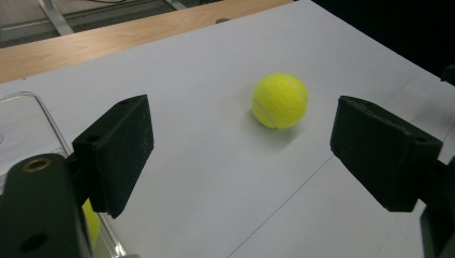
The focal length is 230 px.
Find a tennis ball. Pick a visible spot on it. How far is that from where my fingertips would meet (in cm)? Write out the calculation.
Where the fingertips would meet: at (237, 118), depth ≈ 10.8 cm
Tennis ball: at (280, 94), depth ≈ 25.4 cm
Ahead = object depth − fingertip depth = 25.4 − 10.8 = 14.6 cm
Right of the fingertips ≈ 5.3 cm
Down from the fingertips ≈ -3.3 cm
Total distance = √(ahead² + right² + down²) = √(14.6² + 5.3² + (-3.3)²) = 15.9 cm
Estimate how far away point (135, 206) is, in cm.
20.8
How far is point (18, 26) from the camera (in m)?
1.336
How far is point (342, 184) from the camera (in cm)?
26.7
